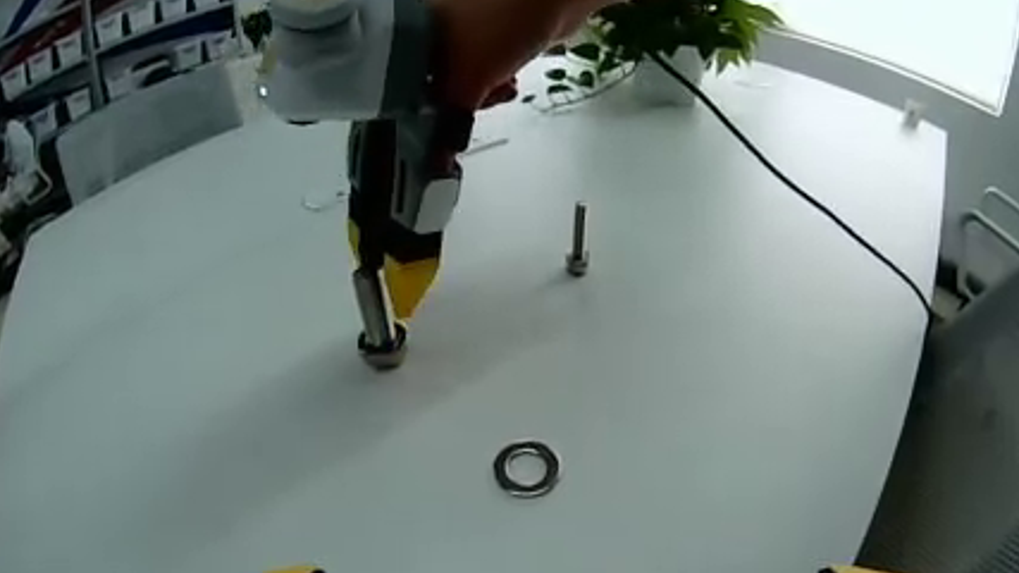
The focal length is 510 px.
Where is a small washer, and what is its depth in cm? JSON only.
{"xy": [511, 452], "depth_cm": 26.6}
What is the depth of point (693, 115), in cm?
83.0
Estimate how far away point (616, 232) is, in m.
0.457
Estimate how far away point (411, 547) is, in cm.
22.1
